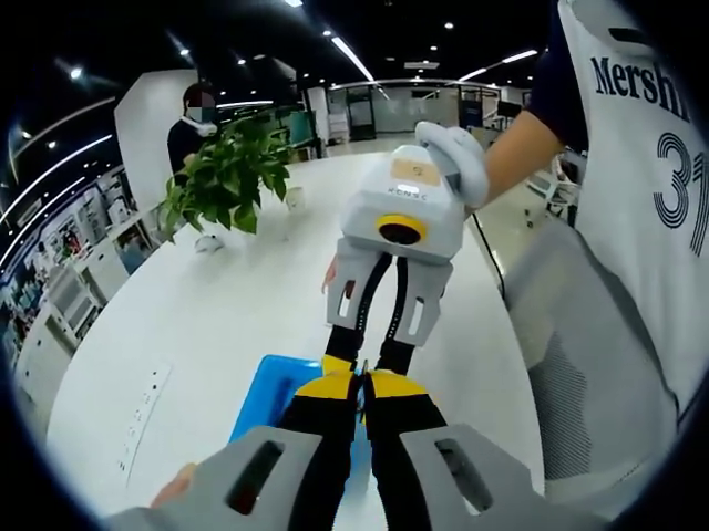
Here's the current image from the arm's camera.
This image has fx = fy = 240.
The distance from the camera to the potted plant at (227, 178) is 16.5 in.
Of pixel (447, 94) and the white table at (256, 288), the lower depth value goes to the white table at (256, 288).
Between pixel (175, 247) and pixel (396, 334), the one that comes first in depth is pixel (396, 334).
Measured in 3D, the distance from the potted plant at (227, 178) to pixel (285, 80) is 60.6 in.
Out of pixel (208, 382) and pixel (235, 337), the one further from the camera is pixel (235, 337).
Pixel (249, 331) and the white table at (256, 288) sit about 4.7 in from each other.
In this image, the depth of pixel (249, 331) is roughly 14.4 in.
The distance from the camera to pixel (285, 80) is 51.1 in.
